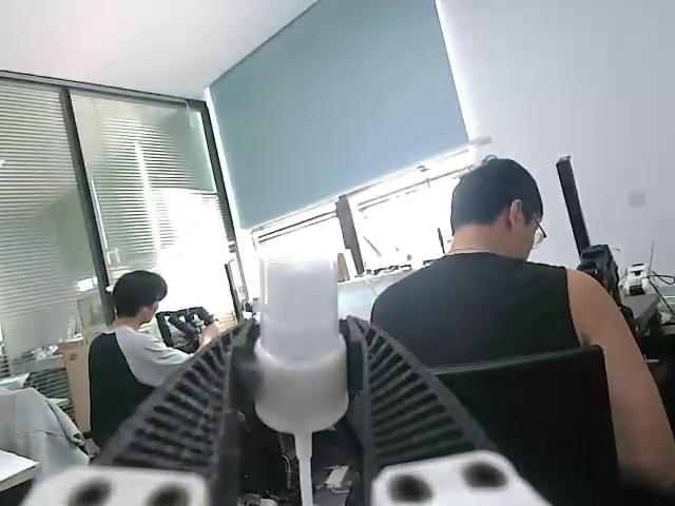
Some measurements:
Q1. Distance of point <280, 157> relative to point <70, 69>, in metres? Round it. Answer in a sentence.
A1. The direct distance between point <70, 69> and point <280, 157> works out to 1.3 m.

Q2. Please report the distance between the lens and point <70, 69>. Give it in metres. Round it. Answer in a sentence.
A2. The camera sees point <70, 69> at a depth of 2.8 m.

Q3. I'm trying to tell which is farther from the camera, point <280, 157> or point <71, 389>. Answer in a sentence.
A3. Of point <280, 157> and point <71, 389>, the one sitting further away is point <280, 157>.

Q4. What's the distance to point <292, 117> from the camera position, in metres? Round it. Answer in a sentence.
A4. The depth at point <292, 117> is 2.9 m.

